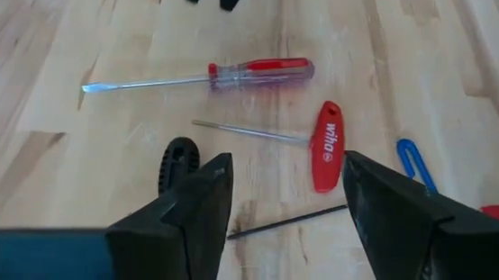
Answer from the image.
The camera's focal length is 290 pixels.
[request] How far are the tips of the gripper jaws from the red T-shaped key at (326, 147) in centimetres?
[reply] 12.7 centimeters
[request] Given the gripper's current pointing direction, how far ahead of the fingertips is the thin dark rod at (284, 223) in centimetres?
[reply] 7.9 centimeters
[request] Is my end effector aligned on the thin dark rod at (284, 223) inside 5 centimeters? Reply YES or NO.
[reply] NO
